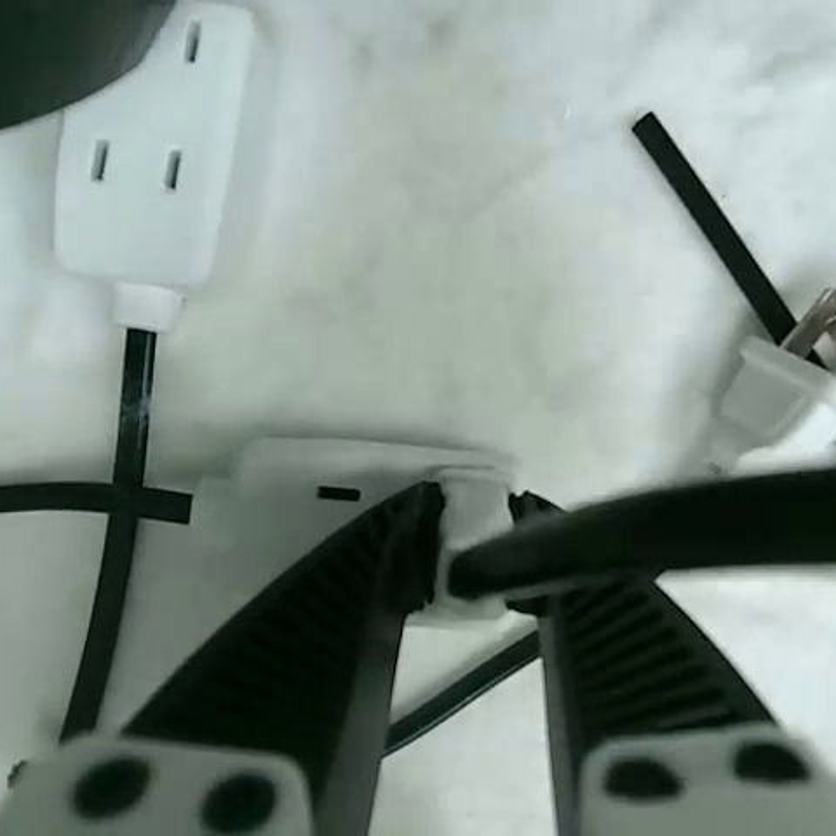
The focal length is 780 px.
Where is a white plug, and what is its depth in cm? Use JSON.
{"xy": [148, 147], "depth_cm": 14.6}
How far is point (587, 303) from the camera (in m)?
0.152
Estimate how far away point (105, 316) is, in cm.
15.4
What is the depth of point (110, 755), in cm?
7.6
